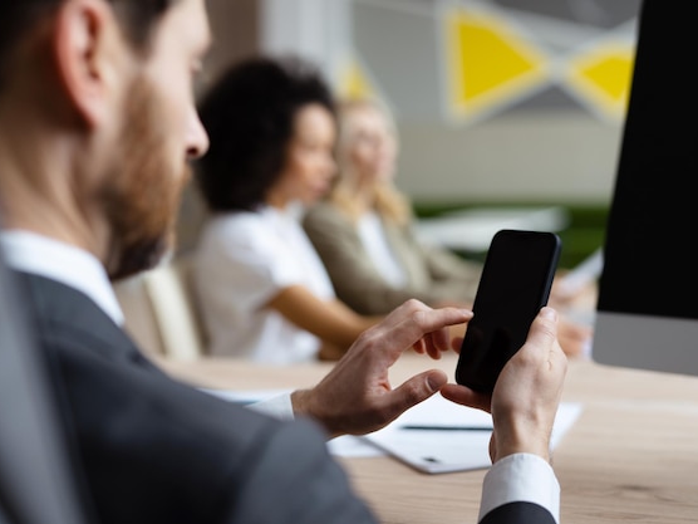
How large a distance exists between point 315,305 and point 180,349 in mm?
328

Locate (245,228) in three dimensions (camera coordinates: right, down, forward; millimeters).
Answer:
(-246, -80, 2424)

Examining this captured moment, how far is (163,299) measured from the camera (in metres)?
2.11

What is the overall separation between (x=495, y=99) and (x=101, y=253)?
4833mm

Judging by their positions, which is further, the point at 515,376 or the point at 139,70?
the point at 515,376

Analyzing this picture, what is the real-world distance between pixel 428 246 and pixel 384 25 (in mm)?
1982

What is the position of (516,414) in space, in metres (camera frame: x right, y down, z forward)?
(0.13, 0.11, 0.76)

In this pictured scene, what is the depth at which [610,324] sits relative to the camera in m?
1.05

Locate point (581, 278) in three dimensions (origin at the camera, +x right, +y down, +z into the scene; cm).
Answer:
(64, 5, 281)

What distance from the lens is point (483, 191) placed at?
535 cm

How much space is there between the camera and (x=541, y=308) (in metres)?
0.85

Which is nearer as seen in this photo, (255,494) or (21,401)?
(21,401)

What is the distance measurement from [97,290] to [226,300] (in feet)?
5.72

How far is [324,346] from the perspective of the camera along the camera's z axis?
2.44 metres

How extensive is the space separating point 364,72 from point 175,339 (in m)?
3.62

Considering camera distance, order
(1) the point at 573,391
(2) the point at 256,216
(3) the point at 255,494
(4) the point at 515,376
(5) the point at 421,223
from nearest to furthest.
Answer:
(3) the point at 255,494 → (4) the point at 515,376 → (1) the point at 573,391 → (2) the point at 256,216 → (5) the point at 421,223

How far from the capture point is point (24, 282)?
56 cm

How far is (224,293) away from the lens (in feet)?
7.76

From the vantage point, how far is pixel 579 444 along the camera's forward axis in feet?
3.59

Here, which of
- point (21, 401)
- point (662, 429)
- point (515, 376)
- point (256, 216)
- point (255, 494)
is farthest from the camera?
point (256, 216)

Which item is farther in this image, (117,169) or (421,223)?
(421,223)

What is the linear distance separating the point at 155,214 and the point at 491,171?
4781mm

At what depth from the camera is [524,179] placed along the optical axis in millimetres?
5265
